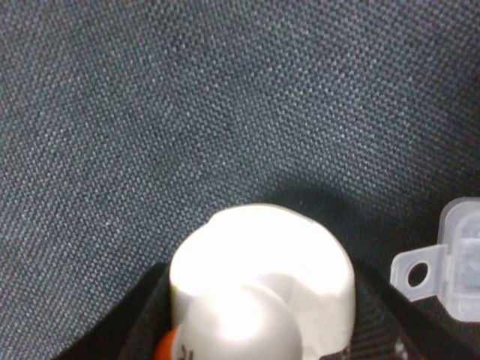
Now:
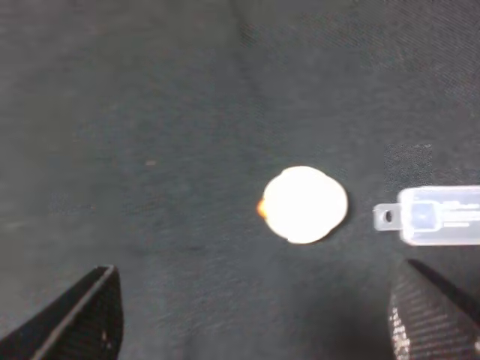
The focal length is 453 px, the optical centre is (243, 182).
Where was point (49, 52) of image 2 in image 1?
out of view
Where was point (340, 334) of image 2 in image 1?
out of view
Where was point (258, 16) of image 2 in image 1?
out of view
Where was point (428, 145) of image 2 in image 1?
out of view
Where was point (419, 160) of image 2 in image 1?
out of view
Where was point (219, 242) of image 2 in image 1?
hidden
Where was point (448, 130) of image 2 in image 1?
out of view
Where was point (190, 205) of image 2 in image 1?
[47, 263]
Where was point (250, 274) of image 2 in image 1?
out of view
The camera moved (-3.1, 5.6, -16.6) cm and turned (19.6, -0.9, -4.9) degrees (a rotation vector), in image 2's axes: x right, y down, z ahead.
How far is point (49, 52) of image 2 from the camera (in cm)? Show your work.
Same point in image 1: out of view, so can't triangulate
Depth ≈ 31.0 cm
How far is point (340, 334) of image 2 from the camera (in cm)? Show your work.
Same point in image 1: out of view, so can't triangulate
Depth ≈ 29.6 cm
